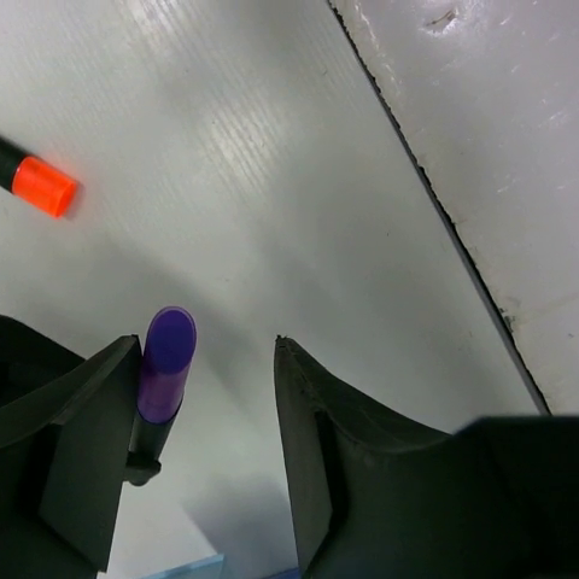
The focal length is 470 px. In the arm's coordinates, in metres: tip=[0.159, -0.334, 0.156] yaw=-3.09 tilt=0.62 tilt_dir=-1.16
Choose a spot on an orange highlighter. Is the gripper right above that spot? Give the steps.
Orange highlighter: at (31, 180)
Where the gripper would land: (203, 348)
Error right in the picture ≈ -0.144 m
Error up in the picture ≈ 0.043 m
Picture right, in the arm's axes = (cos(yaw), sin(yaw)) = (cos(-3.09), sin(-3.09)) = (-0.999, -0.052)
Picture up, in the arm's axes = (-sin(yaw), cos(yaw)) = (0.052, -0.999)
Move = error right · picture right + error up · picture up = -0.144 · (-0.999, -0.052) + 0.043 · (0.052, -0.999) = (0.146, -0.035) m
Goal = tip + move = (0.159, -0.334) + (0.146, -0.035) = (0.305, -0.369) m
Length of the move = √(0.146² + (-0.035)²) = 0.150 m
Lined up (within 0.02 m)? 0.150 ≥ 0.02, so no
